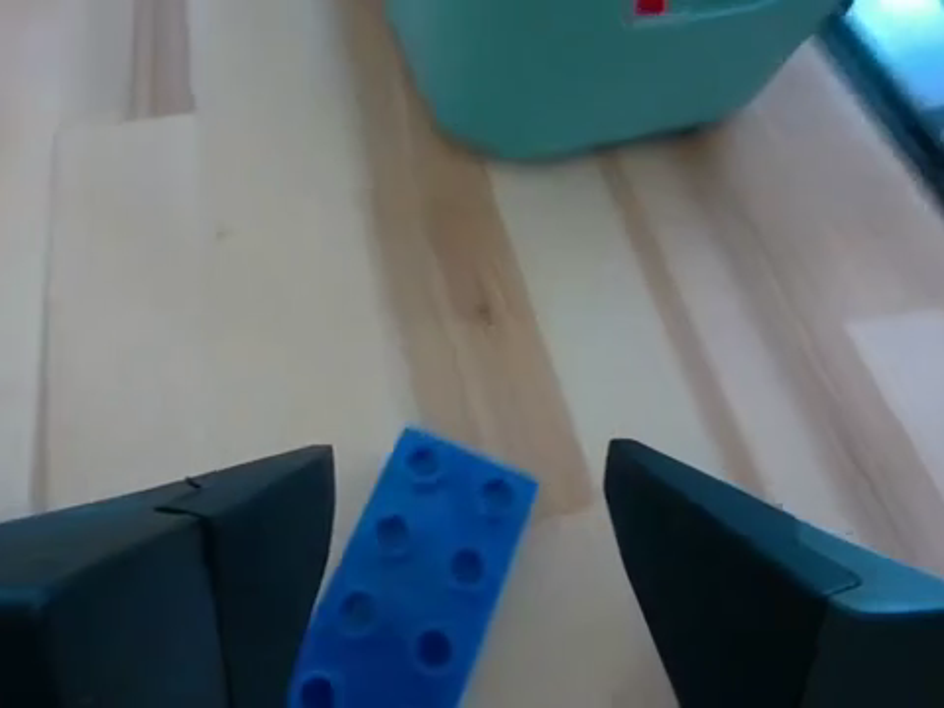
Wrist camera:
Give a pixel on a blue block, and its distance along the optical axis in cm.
(x=415, y=573), 13.0 cm
